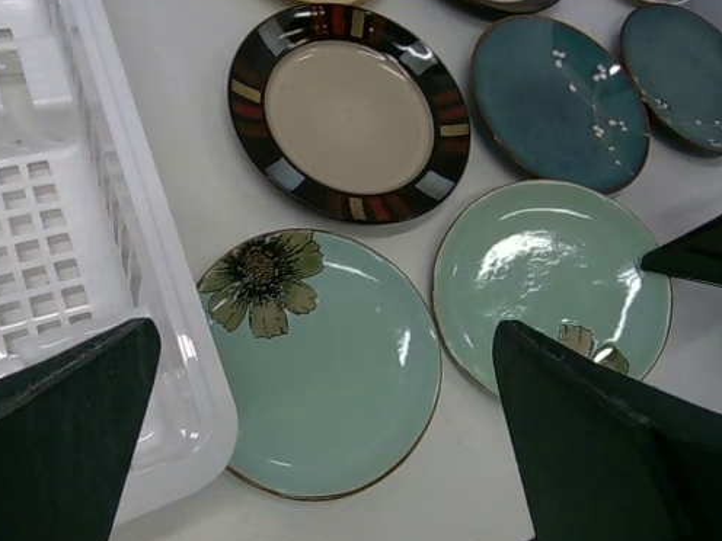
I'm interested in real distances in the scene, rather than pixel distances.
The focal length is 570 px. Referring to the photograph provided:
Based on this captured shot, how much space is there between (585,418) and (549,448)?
2.0cm

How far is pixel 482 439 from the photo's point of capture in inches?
18.02

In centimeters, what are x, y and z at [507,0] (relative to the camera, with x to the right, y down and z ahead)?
(16.0, -29.7, 62.1)

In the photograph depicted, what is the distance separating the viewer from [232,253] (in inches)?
16.29

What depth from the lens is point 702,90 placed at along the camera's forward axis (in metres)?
0.684

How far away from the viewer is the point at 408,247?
0.492 meters

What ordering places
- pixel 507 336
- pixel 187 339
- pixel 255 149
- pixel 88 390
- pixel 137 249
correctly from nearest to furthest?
pixel 88 390
pixel 507 336
pixel 187 339
pixel 137 249
pixel 255 149

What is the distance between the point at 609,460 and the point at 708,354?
57.0 cm

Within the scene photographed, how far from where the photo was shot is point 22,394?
0.091 meters

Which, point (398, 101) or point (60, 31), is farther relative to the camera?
point (398, 101)

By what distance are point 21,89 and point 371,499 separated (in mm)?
378

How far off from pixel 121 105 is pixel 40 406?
242 mm

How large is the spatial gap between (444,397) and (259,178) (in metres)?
0.232

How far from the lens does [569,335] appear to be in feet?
1.680

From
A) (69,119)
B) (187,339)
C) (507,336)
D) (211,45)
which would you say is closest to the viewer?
(507,336)

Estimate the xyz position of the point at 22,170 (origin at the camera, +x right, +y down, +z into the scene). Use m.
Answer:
(-0.241, -0.071, 0.394)

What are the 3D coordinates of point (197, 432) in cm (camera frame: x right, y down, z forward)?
(-7.7, 7.7, 26.7)

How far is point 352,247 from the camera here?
0.456m

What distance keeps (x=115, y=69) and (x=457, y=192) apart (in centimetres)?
31.9

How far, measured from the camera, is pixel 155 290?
0.282 metres

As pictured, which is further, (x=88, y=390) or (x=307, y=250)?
(x=307, y=250)

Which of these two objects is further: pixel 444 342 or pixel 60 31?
pixel 444 342

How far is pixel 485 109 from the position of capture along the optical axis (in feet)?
1.777
